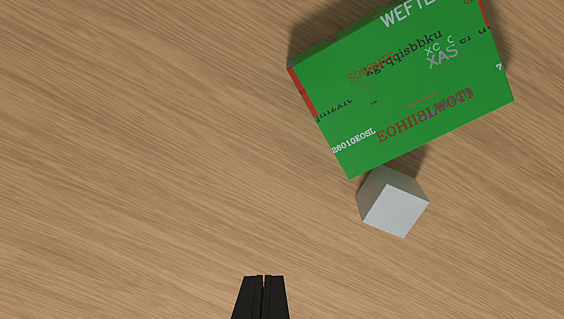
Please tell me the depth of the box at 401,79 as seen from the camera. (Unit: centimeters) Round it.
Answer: Close to 24 centimeters.
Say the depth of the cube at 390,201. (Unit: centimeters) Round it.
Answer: That's 27 centimeters.
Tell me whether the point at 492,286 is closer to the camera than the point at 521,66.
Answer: nope
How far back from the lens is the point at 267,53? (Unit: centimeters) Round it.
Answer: It's roughly 26 centimeters from the lens.
